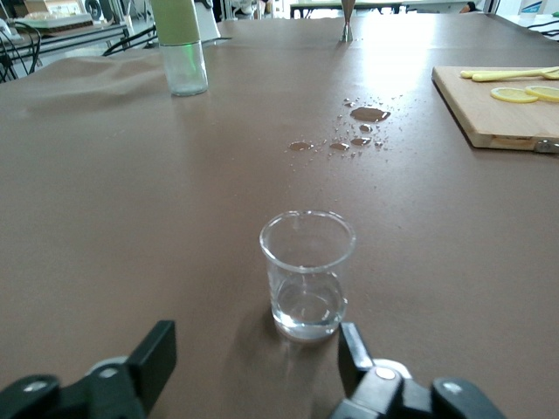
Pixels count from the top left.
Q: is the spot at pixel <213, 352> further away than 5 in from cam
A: yes
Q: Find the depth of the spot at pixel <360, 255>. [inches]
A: ~9.6 in
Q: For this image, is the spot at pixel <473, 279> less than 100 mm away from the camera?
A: no
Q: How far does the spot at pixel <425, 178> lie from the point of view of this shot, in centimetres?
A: ~33.1 cm
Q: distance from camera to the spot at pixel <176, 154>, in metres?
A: ~0.400 m
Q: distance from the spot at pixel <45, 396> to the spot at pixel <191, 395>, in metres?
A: ~0.081 m
